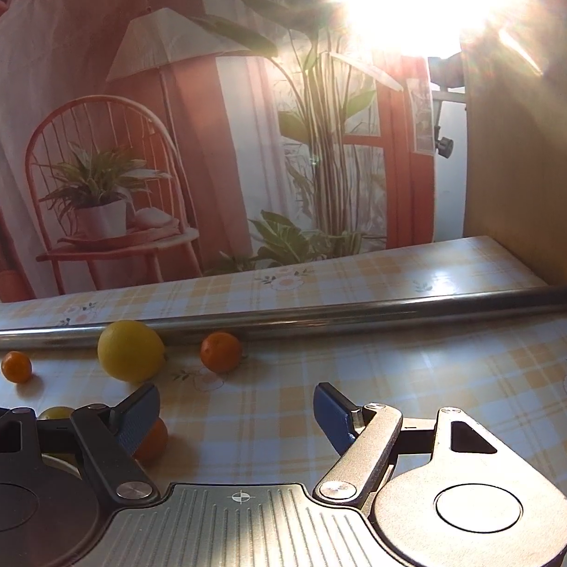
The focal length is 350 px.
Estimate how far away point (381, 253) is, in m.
0.431
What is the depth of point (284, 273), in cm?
43.0
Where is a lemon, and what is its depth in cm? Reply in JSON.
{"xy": [130, 351], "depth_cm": 27.8}
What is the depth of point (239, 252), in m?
0.737
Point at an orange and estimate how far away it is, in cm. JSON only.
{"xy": [220, 352], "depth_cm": 28.3}
